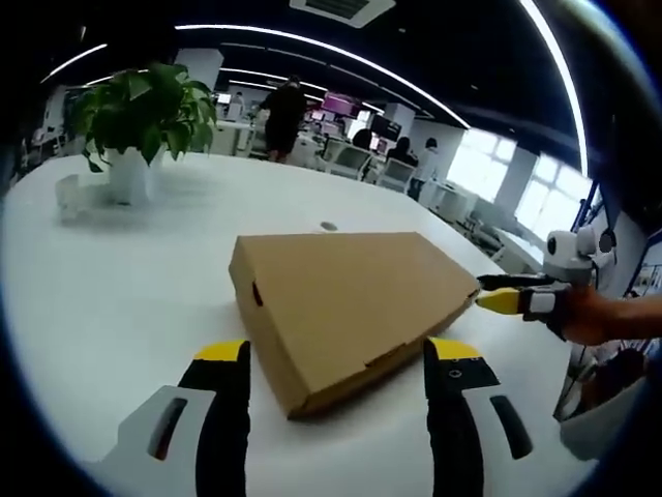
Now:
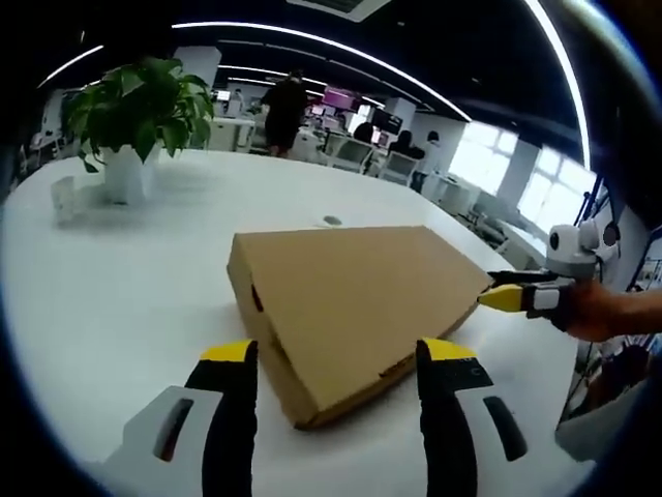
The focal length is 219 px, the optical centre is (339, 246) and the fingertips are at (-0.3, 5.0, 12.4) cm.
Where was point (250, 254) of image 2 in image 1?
[252, 255]
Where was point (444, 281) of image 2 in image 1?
[432, 283]
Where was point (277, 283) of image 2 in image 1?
[277, 281]
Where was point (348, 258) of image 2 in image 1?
[341, 260]
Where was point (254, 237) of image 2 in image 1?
[257, 240]
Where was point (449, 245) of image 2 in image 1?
[440, 251]
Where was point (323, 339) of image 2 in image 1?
[317, 330]
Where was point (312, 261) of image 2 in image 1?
[309, 262]
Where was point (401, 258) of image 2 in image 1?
[391, 262]
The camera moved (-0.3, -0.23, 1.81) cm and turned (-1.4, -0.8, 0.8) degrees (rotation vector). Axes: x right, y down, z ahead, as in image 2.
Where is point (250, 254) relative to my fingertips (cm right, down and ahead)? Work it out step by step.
Same point in image 1: (252, 255)
Lens distortion: small
Without the rotation = (252, 255) rotated by (1.4, 0.8, -0.8) degrees = (256, 251)
Parallax in x = 256 - 250 = 6 px, too small to triangulate
Estimated depth ≈ 15.2 cm
Right of the camera ≈ -6.5 cm
Down from the camera ≈ 0.6 cm
Offset = (right, down, depth) - fingertips = (-6.5, 0.6, 15.2) - (-0.3, 5.0, 12.4) = (-6.2, -4.4, 2.8) cm
Between the fingers? no
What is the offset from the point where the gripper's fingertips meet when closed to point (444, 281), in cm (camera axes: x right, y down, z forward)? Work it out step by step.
Same point in image 1: (432, 283)
Lens distortion: small
Without the rotation = (432, 283) rotated by (1.4, 0.8, -0.8) degrees = (436, 276)
Parallax in x = 436 - 444 = -8 px, too small to triangulate
Estimated depth ≈ 20.7 cm
Right of the camera ≈ 10.9 cm
Down from the camera ≈ 3.6 cm
Offset = (right, down, depth) - fingertips = (10.9, 3.6, 20.7) - (-0.3, 5.0, 12.4) = (11.2, -1.4, 8.3) cm
Between the fingers? no
